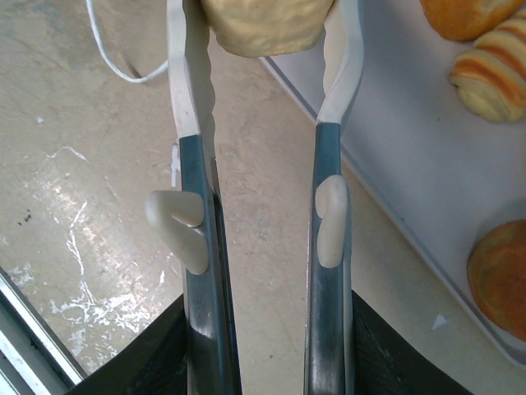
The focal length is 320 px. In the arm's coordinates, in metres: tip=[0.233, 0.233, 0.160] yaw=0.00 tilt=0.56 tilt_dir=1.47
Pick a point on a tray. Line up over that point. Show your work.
Tray: at (442, 169)
Spot straight below the gripper: (256, 252)
Offset right in the picture ~ 0.149 m
Offset up in the picture ~ 0.064 m
Picture right, in the arm's axes = (cos(yaw), sin(yaw)) = (cos(0.00), sin(0.00)) = (1.000, 0.000)
Picture up, in the arm's axes = (-sin(yaw), cos(yaw)) = (0.000, 1.000)
Move = offset right * picture right + offset up * picture up = 0.149 * (1.000, 0.000) + 0.064 * (0.000, 1.000) = (0.149, 0.064) m
New position = tip + move = (0.233, 0.233) + (0.149, 0.064) = (0.382, 0.297) m
Distance to move = sqrt(0.149**2 + 0.064**2) = 0.162 m
Already lined up (within 0.02 m)? 0.162 >= 0.02, so no
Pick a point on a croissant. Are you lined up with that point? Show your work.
Croissant: at (488, 73)
Spot straight below the gripper: (256, 252)
Offset right in the picture ~ 0.166 m
Offset up in the picture ~ 0.128 m
Picture right, in the arm's axes = (cos(yaw), sin(yaw)) = (cos(0.00), sin(0.00)) = (1.000, 0.000)
Picture up, in the arm's axes = (-sin(yaw), cos(yaw)) = (0.000, 1.000)
Move = offset right * picture right + offset up * picture up = 0.166 * (1.000, 0.000) + 0.128 * (0.000, 1.000) = (0.166, 0.128) m
New position = tip + move = (0.233, 0.233) + (0.166, 0.128) = (0.399, 0.361) m
Distance to move = sqrt(0.166**2 + 0.128**2) = 0.210 m
Lined up (within 0.02 m)? 0.210 >= 0.02, so no
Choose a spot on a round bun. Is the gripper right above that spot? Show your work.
Round bun: at (497, 259)
Spot straight below the gripper: (256, 252)
Offset right in the picture ~ 0.170 m
Offset up in the picture ~ -0.004 m
Picture right, in the arm's axes = (cos(yaw), sin(yaw)) = (cos(0.00), sin(0.00)) = (1.000, 0.000)
Picture up, in the arm's axes = (-sin(yaw), cos(yaw)) = (0.000, 1.000)
Move = offset right * picture right + offset up * picture up = 0.170 * (1.000, 0.000) + (-0.004) * (0.000, 1.000) = (0.170, -0.004) m
New position = tip + move = (0.233, 0.233) + (0.170, -0.004) = (0.403, 0.229) m
Distance to move = sqrt(0.170**2 + (-0.004)**2) = 0.170 m
Lined up (within 0.02 m)? 0.170 >= 0.02, so no
